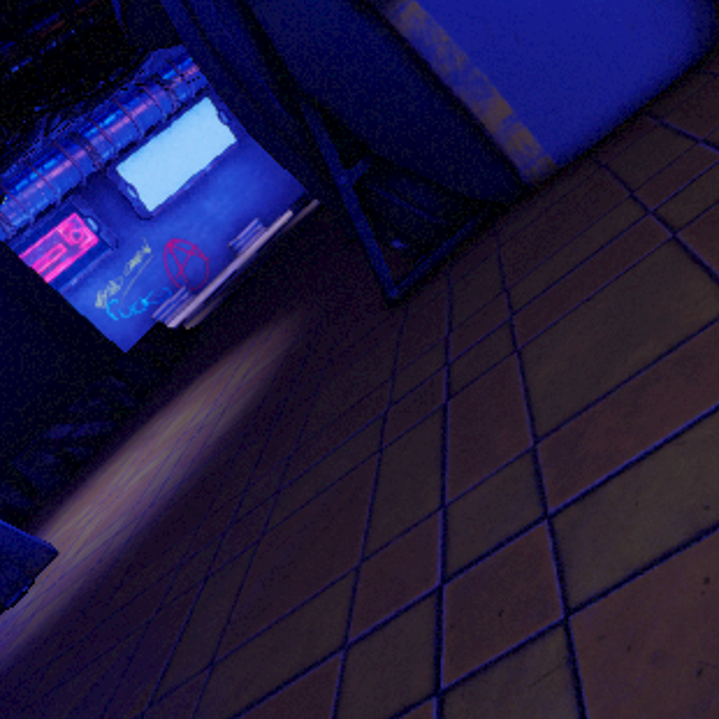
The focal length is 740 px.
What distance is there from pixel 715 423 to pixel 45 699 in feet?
14.6

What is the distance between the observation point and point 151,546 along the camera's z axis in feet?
19.0

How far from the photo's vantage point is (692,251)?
2941mm

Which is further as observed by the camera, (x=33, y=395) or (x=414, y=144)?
(x=33, y=395)

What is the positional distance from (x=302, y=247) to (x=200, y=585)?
42.5ft

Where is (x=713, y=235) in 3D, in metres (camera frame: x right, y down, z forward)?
(1.46, -0.51, 2.91)

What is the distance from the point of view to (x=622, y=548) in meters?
1.95

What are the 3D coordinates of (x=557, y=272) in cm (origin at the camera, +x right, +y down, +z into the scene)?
(108, -47, 390)

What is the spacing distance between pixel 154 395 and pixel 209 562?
10.7m

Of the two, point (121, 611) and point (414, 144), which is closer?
point (121, 611)

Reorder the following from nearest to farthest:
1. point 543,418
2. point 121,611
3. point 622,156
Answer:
1. point 543,418
2. point 622,156
3. point 121,611

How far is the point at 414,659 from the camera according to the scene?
89.7 inches

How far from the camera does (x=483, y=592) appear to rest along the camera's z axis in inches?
89.3

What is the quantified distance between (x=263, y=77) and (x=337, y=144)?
73 cm

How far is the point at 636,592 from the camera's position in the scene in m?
1.79

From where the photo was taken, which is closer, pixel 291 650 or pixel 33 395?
pixel 291 650

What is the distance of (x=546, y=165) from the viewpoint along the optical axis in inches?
216

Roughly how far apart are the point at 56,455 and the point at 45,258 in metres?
24.7

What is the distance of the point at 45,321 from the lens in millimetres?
17660

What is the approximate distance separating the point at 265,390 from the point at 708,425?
5.50 metres

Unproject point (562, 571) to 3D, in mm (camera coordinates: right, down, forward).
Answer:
(586, 605, 2062)

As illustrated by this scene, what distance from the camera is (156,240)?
39.8 m

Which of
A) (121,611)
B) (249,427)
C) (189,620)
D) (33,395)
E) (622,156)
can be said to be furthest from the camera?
(33,395)
